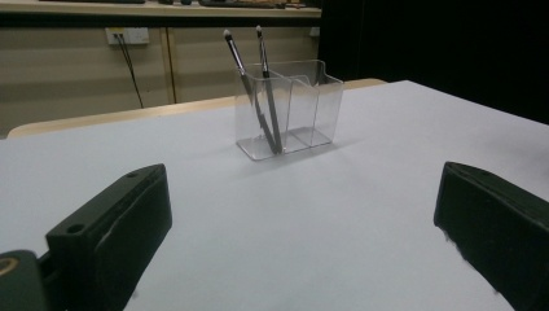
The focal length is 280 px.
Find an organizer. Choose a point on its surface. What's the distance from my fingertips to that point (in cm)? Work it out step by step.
Where the fingertips would meet: pixel (299, 174), depth ≈ 11.4 cm
Organizer: pixel (289, 103), depth ≈ 31.9 cm
Forward = object depth - fingertip depth = 31.9 - 11.4 = 20.5 cm
Right of the fingertips ≈ 0.7 cm
Down from the fingertips ≈ -6.7 cm
Total distance = √(forward² + right² + down²) = √(20.5² + 0.7² + (-6.7)²) = 21.6 cm
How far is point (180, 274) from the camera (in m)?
0.202
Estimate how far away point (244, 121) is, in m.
0.332
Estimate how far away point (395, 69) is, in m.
1.340
